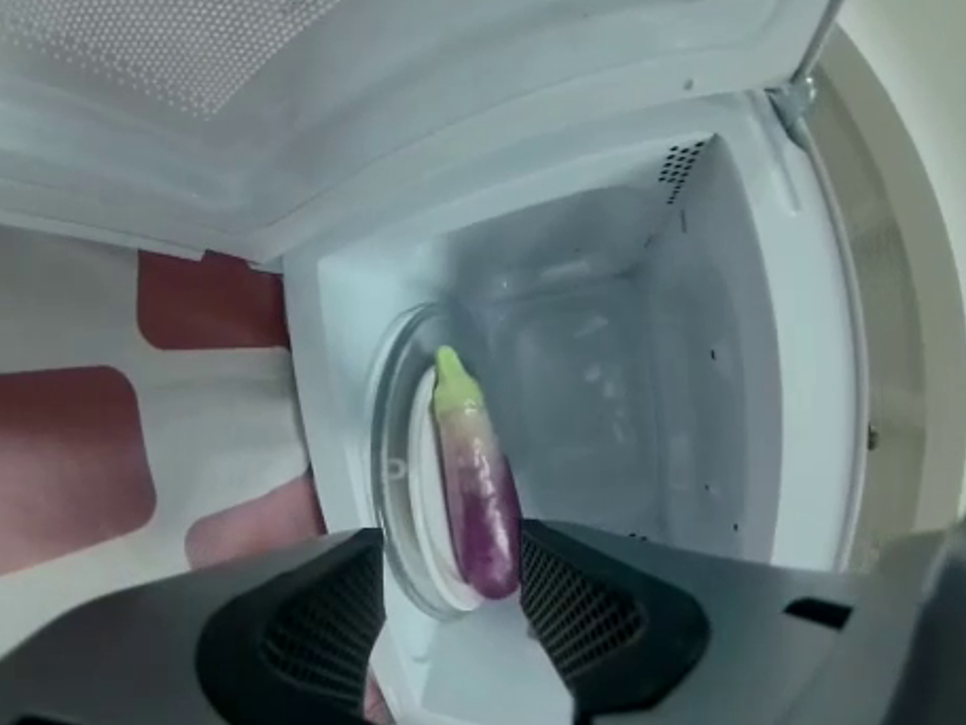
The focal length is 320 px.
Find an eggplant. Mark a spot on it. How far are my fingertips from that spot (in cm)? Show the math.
Where the fingertips would meet: at (465, 510), depth ≈ 11.0 cm
Eggplant: at (484, 514), depth ≈ 18.7 cm
Forward = object depth − fingertip depth = 18.7 − 11.0 = 7.7 cm
Right of the fingertips ≈ 1.7 cm
Down from the fingertips ≈ 4.0 cm
Distance = √(forward² + right² + down²) = √(7.7² + 1.7² + 4.0²) = 8.8 cm
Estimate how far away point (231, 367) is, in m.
0.146
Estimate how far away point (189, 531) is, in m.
0.111
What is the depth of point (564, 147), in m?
0.091
